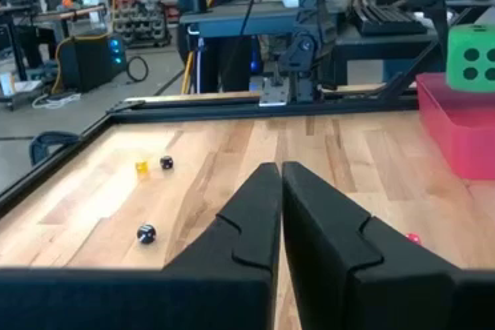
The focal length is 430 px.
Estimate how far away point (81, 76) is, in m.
4.29
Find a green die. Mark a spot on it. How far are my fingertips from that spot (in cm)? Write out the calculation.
Where the fingertips would meet: pixel (281, 177), depth ≈ 11.0 cm
Green die: pixel (482, 44), depth ≈ 55.7 cm
Ahead = object depth − fingertip depth = 55.7 − 11.0 = 44.7 cm
Right of the fingertips ≈ 30.3 cm
Down from the fingertips ≈ -9.4 cm
Distance = √(ahead² + right² + down²) = √(44.7² + 30.3² + (-9.4)²) = 54.8 cm
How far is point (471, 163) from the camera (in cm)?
48.4
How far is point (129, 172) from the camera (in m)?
0.60
